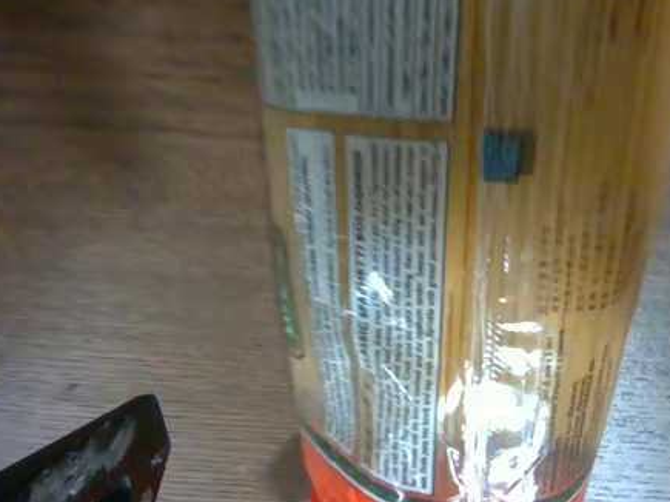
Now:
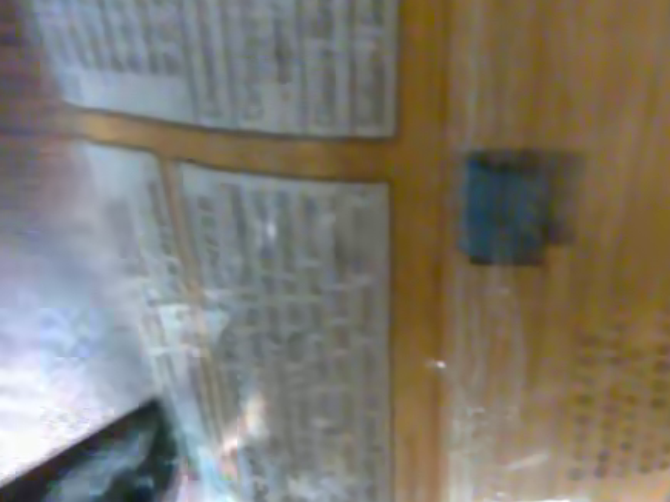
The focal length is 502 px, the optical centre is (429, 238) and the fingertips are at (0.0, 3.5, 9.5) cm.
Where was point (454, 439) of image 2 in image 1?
[475, 281]
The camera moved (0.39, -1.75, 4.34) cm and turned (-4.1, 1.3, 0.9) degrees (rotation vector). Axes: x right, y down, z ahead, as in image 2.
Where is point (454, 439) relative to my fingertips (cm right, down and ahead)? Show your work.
In image 1: (475, 281)
Lens distortion: small
Corrected for the turn = (475, 281) rotated by (4.1, -1.3, -0.9) degrees = (464, 244)
Disparity in y = 244 - 439 = -195 px
Pixels from centre = 244 - 238 = 6 px
Depth = (focal length × move down - pixels from centre × move ahead) / disparity = (502 × (-1.75) - 6 × 4.34) / (-195) = (-878.5 - 26.04) / (-195) = -904.54 / (-195) = 4.6 cm
Right of the camera = (x - centre x) × depth / focal length = (454 - 429) × 4.6 / 502 = 0.2 cm
Down from the camera = (y - centre y) × depth / focal length = (439 - 238) × 4.6 / 502 = 1.8 cm
Offset = (right, down, depth) - fingertips = (0.2, 1.8, 4.6) - (0.0, 3.5, 9.5) = (0.2, -1.7, -4.9) cm
Would closing now pinch that exact spot? no
